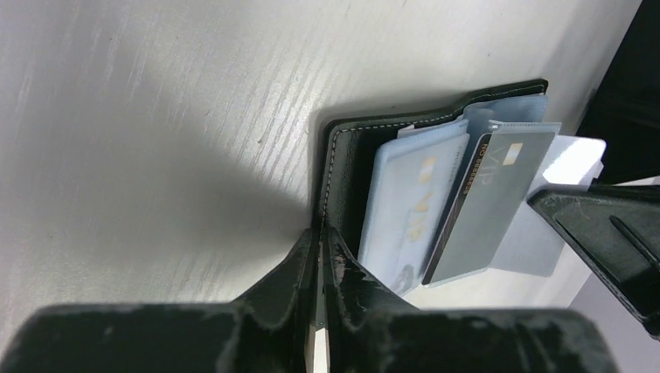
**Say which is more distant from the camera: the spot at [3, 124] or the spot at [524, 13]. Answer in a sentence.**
Between the spot at [3, 124] and the spot at [524, 13], the more distant from the lens is the spot at [524, 13].

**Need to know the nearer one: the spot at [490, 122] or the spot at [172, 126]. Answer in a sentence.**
Between the spot at [490, 122] and the spot at [172, 126], the one that comes first in depth is the spot at [172, 126].

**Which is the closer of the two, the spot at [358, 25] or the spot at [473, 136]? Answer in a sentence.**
Of the spot at [358, 25] and the spot at [473, 136], the one in front from the camera's view is the spot at [358, 25].

